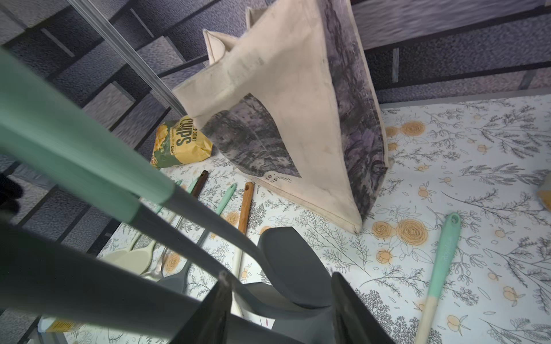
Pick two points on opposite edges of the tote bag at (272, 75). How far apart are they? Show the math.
Physical size: about 32.8 cm
Endpoints: (205, 40), (385, 135)
Apparent size = sqrt((385 - 205)^2 + (135 - 40)^2) = 204 px
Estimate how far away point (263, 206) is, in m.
0.45
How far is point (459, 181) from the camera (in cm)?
30.8
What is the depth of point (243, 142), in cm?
29.7
